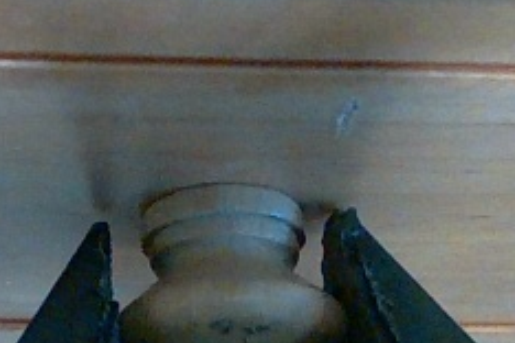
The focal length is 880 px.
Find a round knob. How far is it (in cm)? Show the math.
Location: (234, 322)
Endpoints: (137, 296), (333, 296)
Span in pixels = 333 - 137 = 196 px
Actual span ≈ 1.9 cm
Depth = focal length * actual span / span in pixels = 880 * 1.9 / 196 = 8.5 cm
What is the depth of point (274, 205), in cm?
9.1
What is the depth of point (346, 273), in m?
0.085
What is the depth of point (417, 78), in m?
0.075
